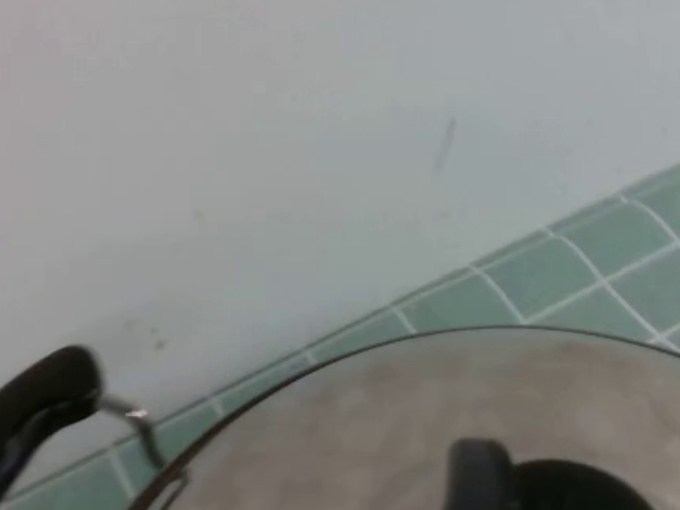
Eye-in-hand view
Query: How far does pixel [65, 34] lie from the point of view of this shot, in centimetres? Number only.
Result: 31.1
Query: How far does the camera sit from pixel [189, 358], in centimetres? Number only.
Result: 42.1
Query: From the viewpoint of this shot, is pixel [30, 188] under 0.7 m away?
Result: Yes.
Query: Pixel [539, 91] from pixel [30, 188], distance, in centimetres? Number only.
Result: 22.9
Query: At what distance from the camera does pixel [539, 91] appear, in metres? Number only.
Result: 0.439
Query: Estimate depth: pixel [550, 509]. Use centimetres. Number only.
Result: 9.3
